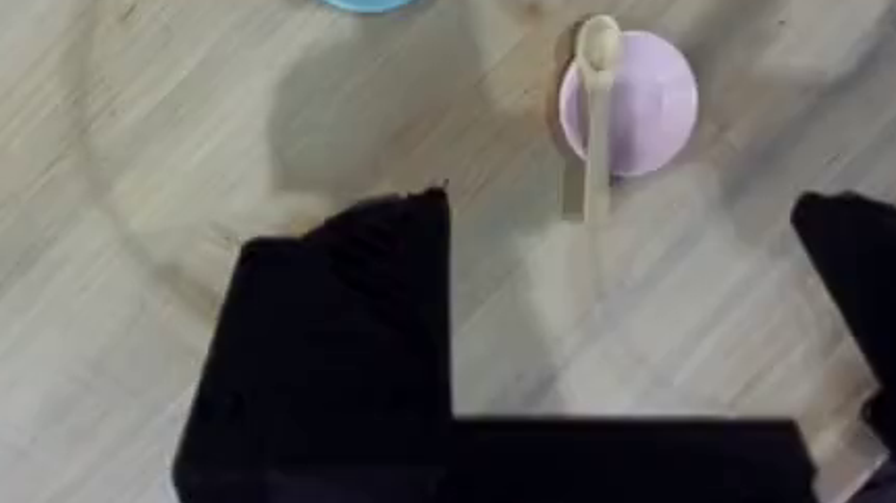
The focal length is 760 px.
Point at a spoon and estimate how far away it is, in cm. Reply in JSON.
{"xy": [597, 34], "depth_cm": 40.3}
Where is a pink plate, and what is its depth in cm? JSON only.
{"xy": [653, 104], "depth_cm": 42.1}
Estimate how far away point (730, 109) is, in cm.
43.5
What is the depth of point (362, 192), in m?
0.404
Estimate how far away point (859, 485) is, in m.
0.479
